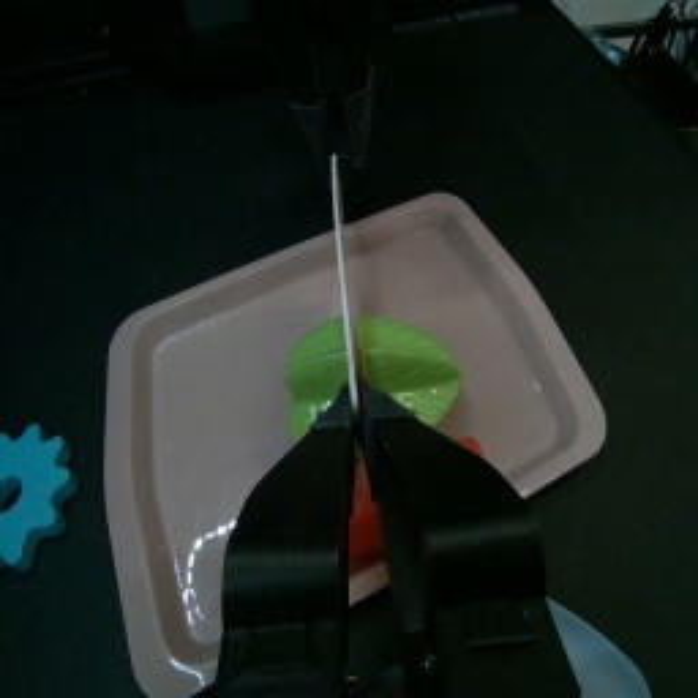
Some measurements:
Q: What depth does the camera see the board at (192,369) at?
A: The board at (192,369) sits 21.9 centimeters from the camera.
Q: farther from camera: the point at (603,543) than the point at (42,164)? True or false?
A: false
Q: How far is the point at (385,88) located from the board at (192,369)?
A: The direct distance between the point at (385,88) and the board at (192,369) works out to 22.7 centimeters.
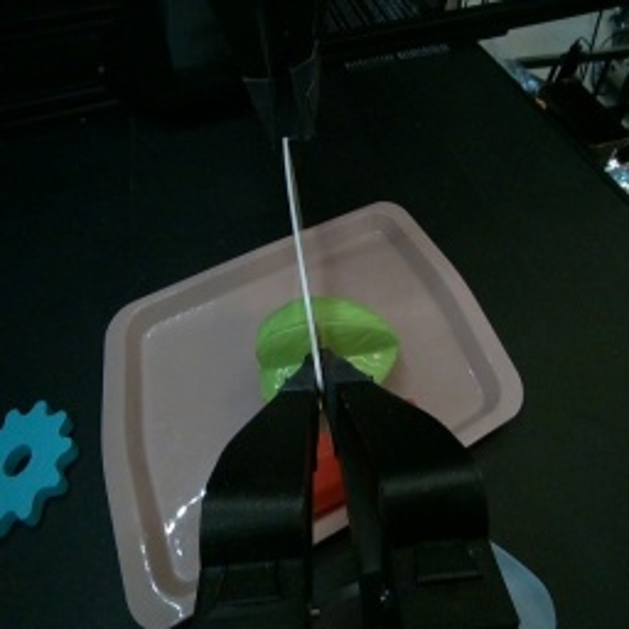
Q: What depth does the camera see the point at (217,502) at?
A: The point at (217,502) sits 7.1 centimeters from the camera.
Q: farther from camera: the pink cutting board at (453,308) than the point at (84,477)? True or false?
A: true
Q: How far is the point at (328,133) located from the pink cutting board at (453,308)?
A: The direct distance between the point at (328,133) and the pink cutting board at (453,308) works out to 17.8 centimeters.
